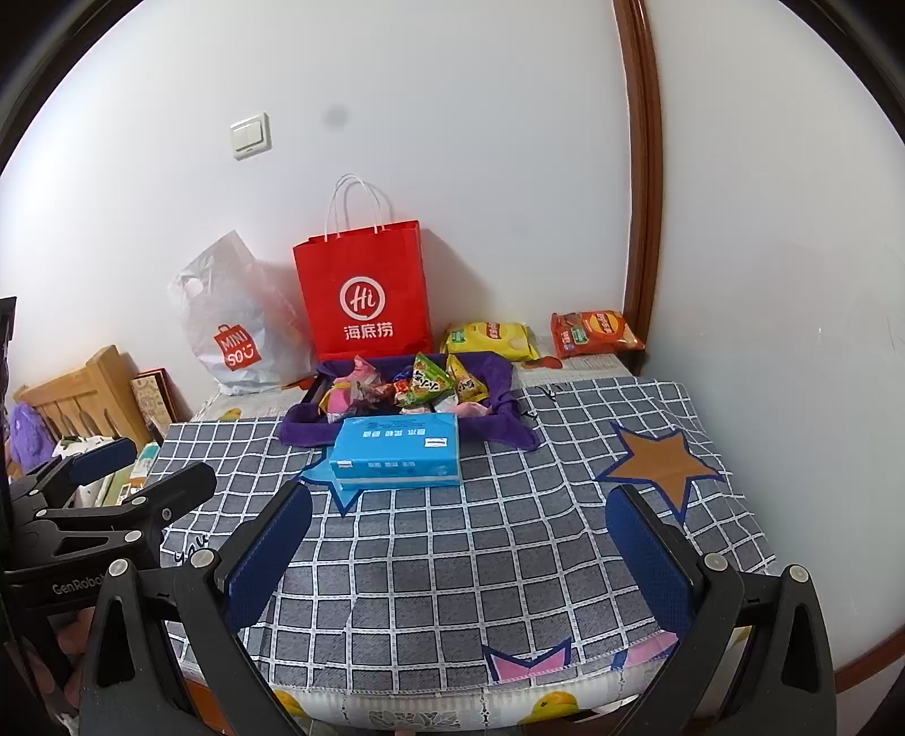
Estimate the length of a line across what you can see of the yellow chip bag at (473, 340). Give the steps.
Actual span: about 17.1 cm
Edges: (444, 339), (529, 342)
Apparent span = sqrt((529 - 444)^2 + (342 - 339)^2) = 85 px
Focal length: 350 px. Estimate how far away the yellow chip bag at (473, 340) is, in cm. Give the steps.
Depth = focal length * actual span / apparent span = 350 * 17.1 / 85 = 70.4 cm
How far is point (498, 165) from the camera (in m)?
0.573
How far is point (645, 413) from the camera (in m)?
0.509
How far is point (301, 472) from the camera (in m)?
0.444
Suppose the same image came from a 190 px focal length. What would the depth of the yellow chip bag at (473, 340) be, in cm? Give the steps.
Depth = focal length * actual span / apparent span = 190 * 17.1 / 85 = 38.2 cm
